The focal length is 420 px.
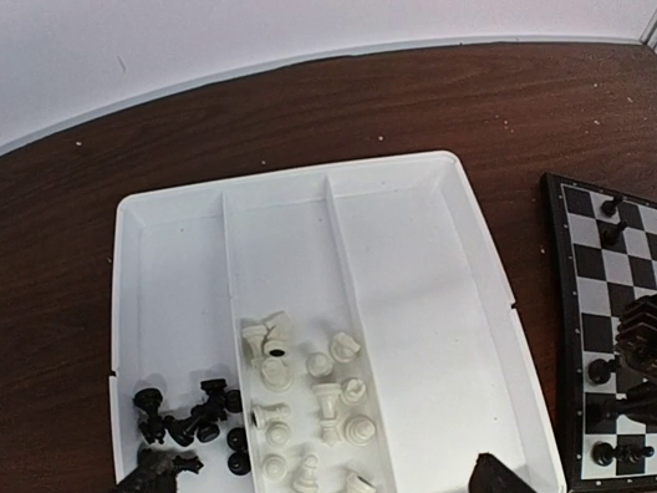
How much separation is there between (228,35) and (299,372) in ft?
1.17

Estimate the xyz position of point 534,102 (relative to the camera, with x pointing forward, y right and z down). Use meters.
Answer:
(0.428, 0.239, -0.168)

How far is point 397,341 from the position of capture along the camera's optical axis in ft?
0.94

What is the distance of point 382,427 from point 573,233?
0.23 meters

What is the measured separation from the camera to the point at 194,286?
30.1 cm

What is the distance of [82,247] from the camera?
31.9 cm

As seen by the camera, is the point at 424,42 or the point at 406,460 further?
the point at 424,42

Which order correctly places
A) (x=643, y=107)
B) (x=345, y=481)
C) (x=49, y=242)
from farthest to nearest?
(x=643, y=107) > (x=49, y=242) > (x=345, y=481)

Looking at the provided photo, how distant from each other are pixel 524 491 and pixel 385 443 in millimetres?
179

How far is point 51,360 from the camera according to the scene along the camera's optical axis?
27.0cm

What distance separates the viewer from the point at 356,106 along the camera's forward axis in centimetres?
40.5

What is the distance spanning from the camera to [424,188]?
349 millimetres

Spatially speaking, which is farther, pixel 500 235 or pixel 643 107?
pixel 643 107

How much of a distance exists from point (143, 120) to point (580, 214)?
435 millimetres

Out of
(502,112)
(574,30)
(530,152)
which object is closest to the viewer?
(530,152)

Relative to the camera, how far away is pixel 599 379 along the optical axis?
0.834ft

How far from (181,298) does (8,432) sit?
185 mm

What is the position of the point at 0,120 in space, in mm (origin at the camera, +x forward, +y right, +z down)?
(371, -382, -152)

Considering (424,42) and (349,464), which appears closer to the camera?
(349,464)

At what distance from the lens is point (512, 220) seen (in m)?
0.34

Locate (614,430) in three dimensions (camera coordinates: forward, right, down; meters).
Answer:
(0.240, 0.213, 0.133)

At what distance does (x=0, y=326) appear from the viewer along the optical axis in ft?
0.92

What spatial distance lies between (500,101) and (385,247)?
24.3 cm
